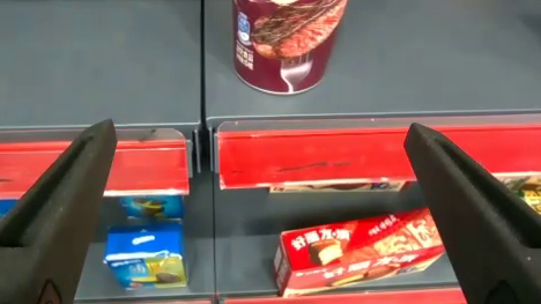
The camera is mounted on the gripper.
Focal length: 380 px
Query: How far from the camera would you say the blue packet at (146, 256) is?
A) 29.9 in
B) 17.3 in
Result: B
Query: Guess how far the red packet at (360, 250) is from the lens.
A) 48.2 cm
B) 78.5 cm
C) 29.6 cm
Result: A
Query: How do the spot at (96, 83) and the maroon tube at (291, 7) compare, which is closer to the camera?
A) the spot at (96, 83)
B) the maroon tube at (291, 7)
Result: B
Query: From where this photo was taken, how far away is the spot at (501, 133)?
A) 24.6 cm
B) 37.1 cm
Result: A
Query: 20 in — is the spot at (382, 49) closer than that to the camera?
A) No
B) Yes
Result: B
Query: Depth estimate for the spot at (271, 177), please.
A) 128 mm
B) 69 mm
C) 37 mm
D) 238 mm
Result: D
